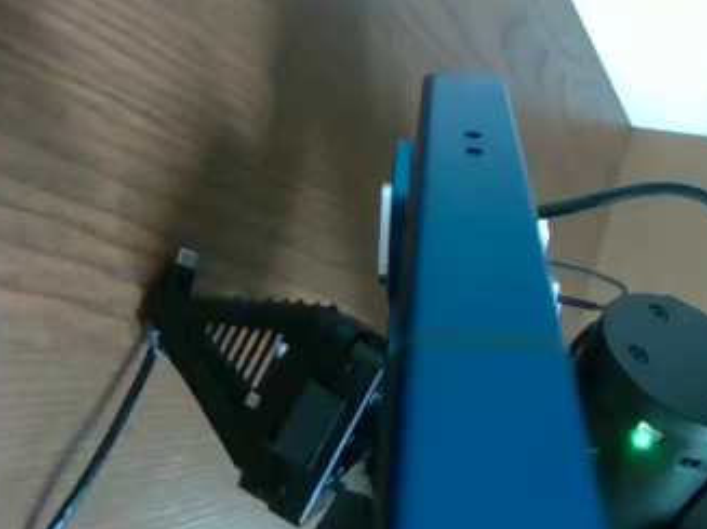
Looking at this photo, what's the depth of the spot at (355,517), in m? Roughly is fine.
Around 0.08 m.
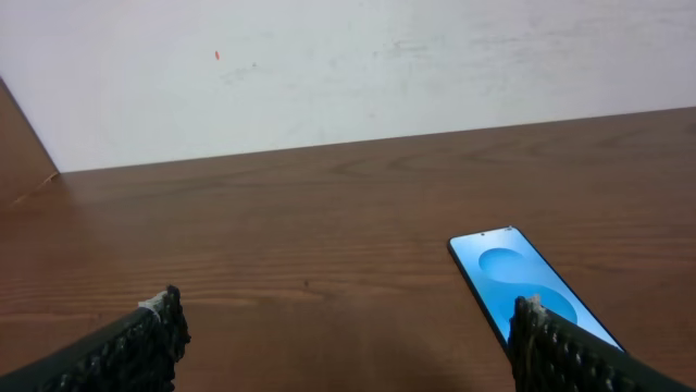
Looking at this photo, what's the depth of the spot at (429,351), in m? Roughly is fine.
Around 0.26 m.
